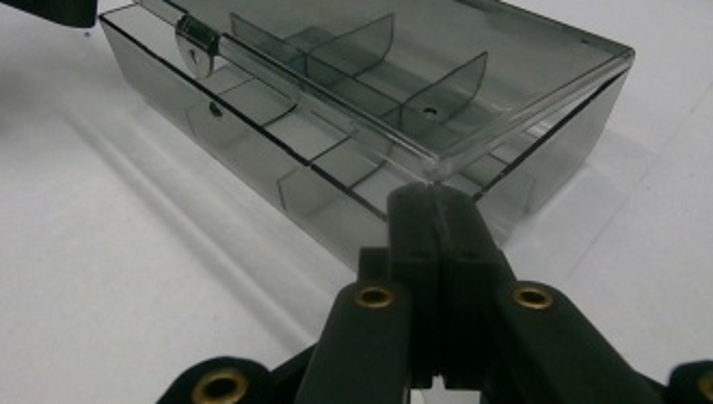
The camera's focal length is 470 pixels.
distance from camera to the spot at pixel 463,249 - 3.0 in
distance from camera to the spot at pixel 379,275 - 3.2 in
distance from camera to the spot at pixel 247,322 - 5.9 in
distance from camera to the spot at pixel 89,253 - 6.8 in
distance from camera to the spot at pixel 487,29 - 8.0 in
